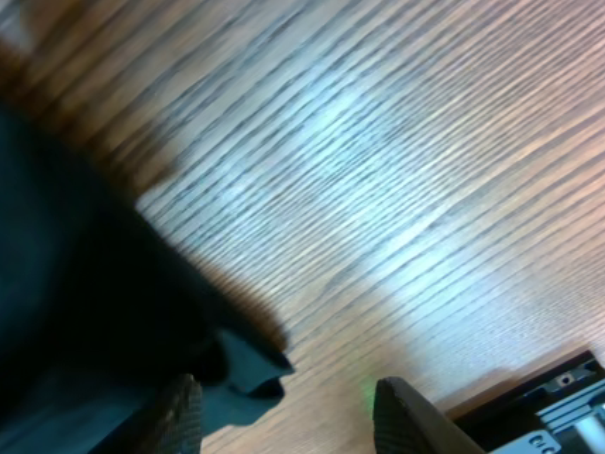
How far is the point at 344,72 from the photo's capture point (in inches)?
5.04

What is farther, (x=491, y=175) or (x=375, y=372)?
(x=375, y=372)

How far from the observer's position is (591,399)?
0.305 meters

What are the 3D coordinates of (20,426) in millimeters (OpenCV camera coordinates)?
(-104, 74, 163)

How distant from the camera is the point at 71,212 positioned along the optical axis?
0.122 metres

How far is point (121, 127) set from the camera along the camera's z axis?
4.76 inches

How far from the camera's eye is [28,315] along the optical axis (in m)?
0.138

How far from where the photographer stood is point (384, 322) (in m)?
0.217

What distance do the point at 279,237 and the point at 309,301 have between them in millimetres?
41

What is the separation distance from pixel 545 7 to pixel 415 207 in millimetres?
73

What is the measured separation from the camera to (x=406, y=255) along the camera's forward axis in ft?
0.621

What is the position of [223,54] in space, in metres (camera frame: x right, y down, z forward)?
(-0.020, -0.044, 0.115)

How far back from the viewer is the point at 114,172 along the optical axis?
129 millimetres

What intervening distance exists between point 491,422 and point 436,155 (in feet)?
0.777

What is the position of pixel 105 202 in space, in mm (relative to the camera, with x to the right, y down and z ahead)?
(-55, -7, 126)

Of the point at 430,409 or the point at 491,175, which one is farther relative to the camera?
the point at 491,175

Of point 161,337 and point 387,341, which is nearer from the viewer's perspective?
point 161,337

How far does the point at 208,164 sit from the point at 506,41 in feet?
0.310

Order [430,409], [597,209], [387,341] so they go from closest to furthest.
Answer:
[430,409] → [597,209] → [387,341]

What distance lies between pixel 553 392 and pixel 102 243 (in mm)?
298

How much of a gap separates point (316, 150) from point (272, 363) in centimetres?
8.6

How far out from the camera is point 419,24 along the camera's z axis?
125mm

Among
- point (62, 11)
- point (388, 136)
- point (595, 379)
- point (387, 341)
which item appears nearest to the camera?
point (62, 11)
